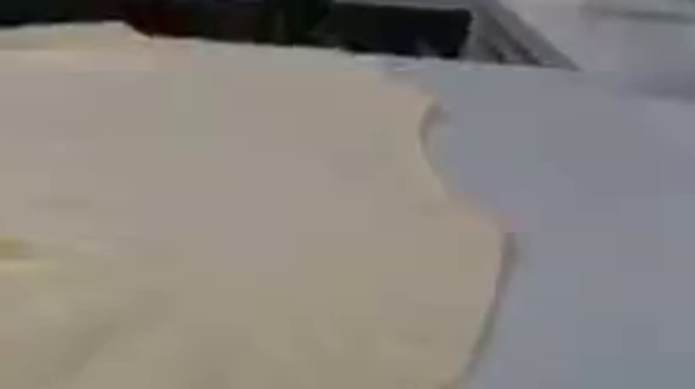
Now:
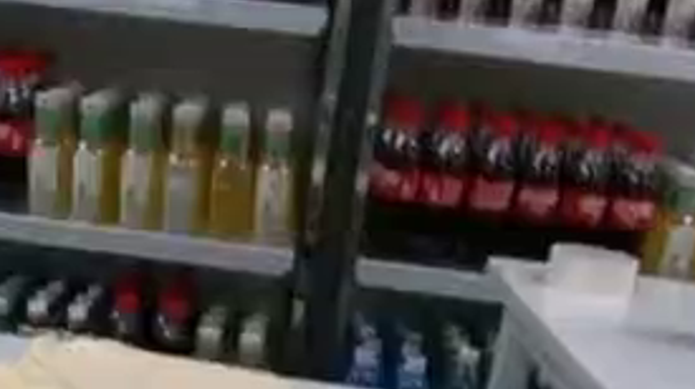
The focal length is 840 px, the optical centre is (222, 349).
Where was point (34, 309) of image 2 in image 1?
hidden
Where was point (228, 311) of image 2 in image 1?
hidden
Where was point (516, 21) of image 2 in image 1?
out of view
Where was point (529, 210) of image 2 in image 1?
out of view
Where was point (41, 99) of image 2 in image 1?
out of view
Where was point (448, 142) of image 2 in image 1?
out of view
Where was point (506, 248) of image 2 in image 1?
out of view
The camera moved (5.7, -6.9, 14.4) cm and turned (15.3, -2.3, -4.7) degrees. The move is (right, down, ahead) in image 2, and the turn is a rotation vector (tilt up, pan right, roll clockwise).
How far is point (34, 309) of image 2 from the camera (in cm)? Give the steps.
Match in image 1: hidden, so can't triangulate
Depth by eye ~ 138.1 cm
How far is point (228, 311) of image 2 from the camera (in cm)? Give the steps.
Match in image 1: hidden, so can't triangulate
Depth by eye ~ 149.2 cm
